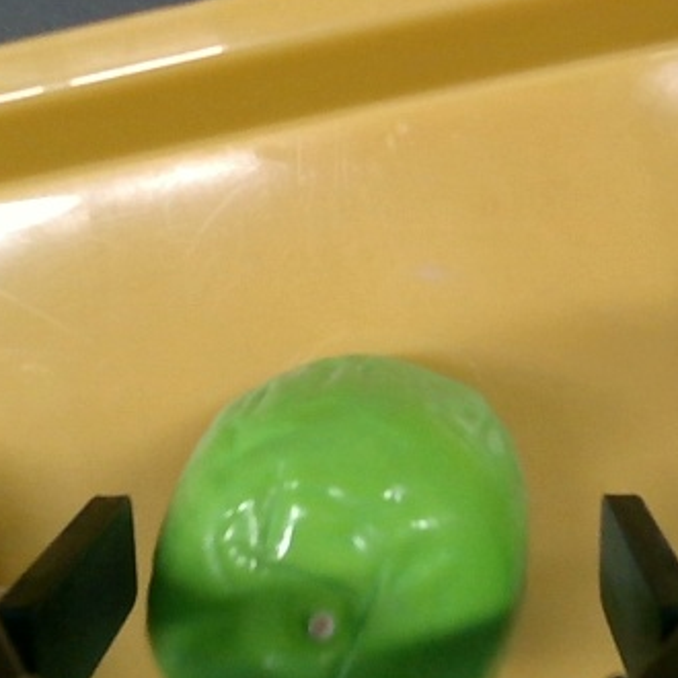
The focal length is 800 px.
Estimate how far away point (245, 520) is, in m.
0.127
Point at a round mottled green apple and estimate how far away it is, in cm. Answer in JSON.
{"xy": [340, 537], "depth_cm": 12.5}
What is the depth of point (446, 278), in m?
0.194
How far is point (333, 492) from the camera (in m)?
0.127
